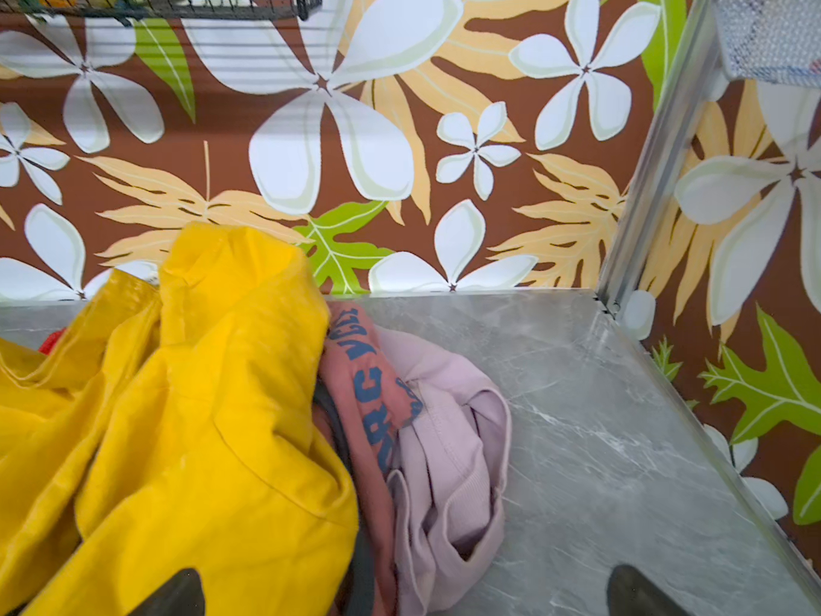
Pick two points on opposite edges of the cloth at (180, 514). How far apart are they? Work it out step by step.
Real span ≈ 12.4 cm
Opposite edges: (90, 470), (335, 591)
Apparent span = √((335 - 90)² + (591 - 470)²) = 273 px
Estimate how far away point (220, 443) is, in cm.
16.3
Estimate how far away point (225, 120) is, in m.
0.43
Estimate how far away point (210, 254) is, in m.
0.27
